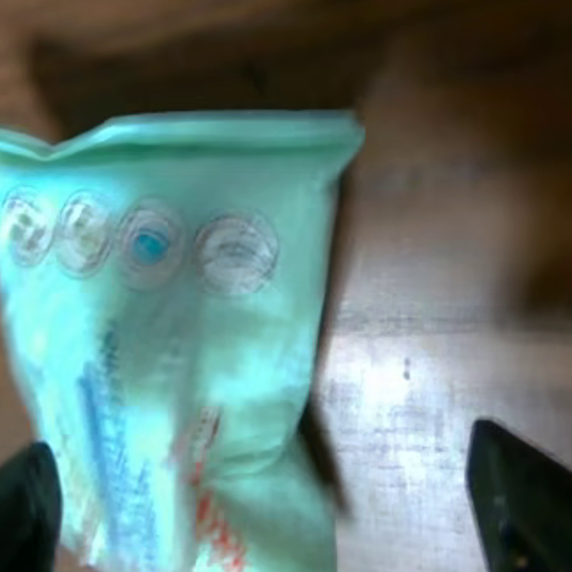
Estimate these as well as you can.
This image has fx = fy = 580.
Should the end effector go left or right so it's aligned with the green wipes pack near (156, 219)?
Left

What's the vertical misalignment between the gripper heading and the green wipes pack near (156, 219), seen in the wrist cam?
Up: 0.036 m

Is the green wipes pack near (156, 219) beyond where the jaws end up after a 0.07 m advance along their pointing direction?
Nope

